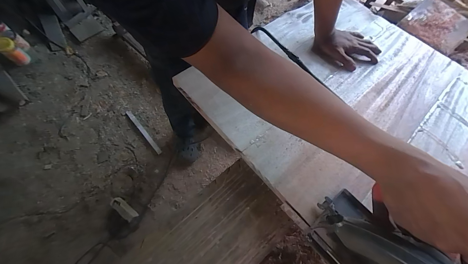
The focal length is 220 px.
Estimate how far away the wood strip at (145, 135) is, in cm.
135.4
